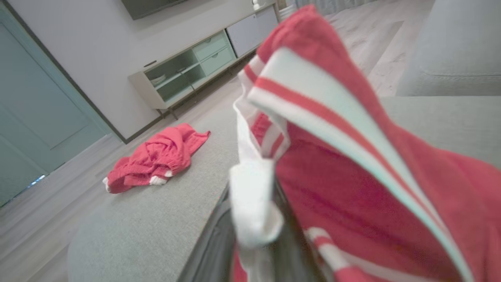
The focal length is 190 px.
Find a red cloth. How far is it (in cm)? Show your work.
Position in the image: (161, 158)
Edges: (110, 192), (197, 132)
Size in pixels = √((197 − 110)² + (192 − 132)²) = 106 px
Physical size ≈ 19.9 cm
Depth = focal length × physical size ÷ size in pixels = 190 × 19.9 ÷ 106 = 35.7 cm
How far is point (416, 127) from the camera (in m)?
0.20
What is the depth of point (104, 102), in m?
1.71
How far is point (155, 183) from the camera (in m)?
0.32
